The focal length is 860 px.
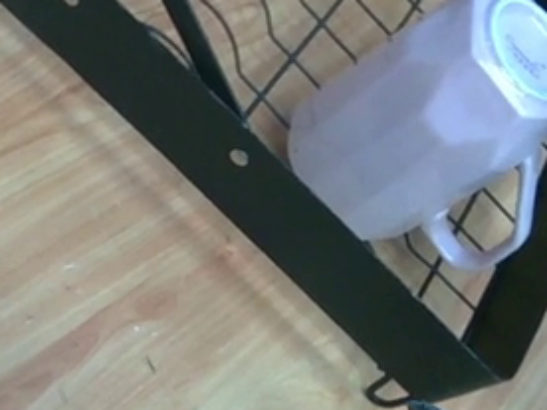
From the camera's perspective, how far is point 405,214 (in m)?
0.410

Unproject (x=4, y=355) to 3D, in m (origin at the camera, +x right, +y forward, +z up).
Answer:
(-0.109, 0.335, -0.061)

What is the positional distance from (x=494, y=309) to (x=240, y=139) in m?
0.167

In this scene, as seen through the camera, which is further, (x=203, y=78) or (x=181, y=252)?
(x=181, y=252)

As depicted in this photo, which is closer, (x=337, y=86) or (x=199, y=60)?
(x=199, y=60)

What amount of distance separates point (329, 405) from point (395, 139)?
13.1cm

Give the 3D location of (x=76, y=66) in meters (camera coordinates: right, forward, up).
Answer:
(-0.088, 0.380, 0.061)

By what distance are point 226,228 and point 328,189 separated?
0.170ft

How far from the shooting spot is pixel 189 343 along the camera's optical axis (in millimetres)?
386

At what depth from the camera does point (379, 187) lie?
40.2cm

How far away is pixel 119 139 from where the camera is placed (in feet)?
1.344

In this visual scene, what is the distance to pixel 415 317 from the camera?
38.6 cm

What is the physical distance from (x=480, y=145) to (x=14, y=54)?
0.210 meters

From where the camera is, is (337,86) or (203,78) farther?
(337,86)

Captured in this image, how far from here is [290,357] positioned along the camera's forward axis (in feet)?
1.361

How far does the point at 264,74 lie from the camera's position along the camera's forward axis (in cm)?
47.9

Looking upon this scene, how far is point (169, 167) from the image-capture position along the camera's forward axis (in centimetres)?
41.9

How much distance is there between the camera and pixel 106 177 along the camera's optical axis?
1.303 feet

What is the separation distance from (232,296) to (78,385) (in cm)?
9.3

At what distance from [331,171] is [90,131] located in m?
0.115

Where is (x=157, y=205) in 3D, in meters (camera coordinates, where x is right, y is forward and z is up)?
(-0.056, 0.407, 0.000)
